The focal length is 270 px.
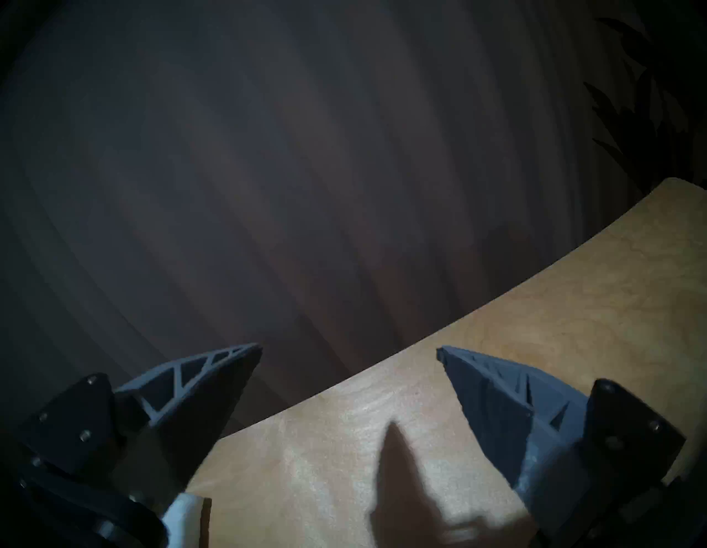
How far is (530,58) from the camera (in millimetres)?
579

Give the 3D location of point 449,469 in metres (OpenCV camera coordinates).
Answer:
(0.062, 0.123, 0.150)

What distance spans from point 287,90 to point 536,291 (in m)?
0.60

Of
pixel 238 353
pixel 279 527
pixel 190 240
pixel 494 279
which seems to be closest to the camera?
pixel 238 353

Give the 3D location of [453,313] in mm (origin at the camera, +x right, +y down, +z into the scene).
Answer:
(363, 145, 918)

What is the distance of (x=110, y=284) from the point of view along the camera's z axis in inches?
25.51

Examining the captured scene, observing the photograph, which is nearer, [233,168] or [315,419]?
[315,419]

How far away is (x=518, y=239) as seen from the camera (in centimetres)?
82.9

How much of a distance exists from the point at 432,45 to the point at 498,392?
0.75m

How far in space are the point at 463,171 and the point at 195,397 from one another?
0.78 meters

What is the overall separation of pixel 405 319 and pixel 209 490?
0.75 meters

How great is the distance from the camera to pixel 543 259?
0.89 metres

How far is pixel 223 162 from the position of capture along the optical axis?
58.0 centimetres

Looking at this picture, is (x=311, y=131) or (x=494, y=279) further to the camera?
(x=494, y=279)

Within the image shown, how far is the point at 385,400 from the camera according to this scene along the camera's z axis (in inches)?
8.30

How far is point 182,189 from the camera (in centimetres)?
58.7

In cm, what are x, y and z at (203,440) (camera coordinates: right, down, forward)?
(-4.2, 4.9, 6.9)

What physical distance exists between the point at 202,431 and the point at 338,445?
159mm

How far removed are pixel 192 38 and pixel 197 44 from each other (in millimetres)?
21

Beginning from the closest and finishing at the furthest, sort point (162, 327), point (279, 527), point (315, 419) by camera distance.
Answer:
point (279, 527) < point (315, 419) < point (162, 327)

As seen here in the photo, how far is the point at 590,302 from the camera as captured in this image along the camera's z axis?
0.617ft

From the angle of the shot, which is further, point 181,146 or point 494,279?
point 494,279

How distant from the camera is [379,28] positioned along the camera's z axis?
514 millimetres
